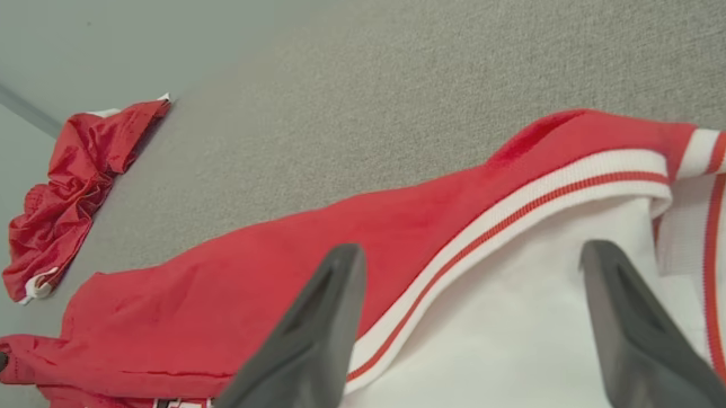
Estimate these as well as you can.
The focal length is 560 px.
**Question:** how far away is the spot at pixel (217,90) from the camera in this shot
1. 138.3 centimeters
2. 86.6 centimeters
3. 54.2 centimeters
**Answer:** 3

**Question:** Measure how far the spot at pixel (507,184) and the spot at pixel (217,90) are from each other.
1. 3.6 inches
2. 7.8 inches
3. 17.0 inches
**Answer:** 3

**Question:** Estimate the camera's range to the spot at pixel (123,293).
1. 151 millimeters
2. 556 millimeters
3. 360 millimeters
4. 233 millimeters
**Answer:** 3

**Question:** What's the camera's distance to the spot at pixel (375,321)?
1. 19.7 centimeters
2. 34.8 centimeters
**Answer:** 1

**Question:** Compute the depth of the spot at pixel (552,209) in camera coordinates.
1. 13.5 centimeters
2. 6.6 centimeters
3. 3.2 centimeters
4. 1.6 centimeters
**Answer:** 1

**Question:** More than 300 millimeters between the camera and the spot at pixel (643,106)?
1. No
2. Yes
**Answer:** 1

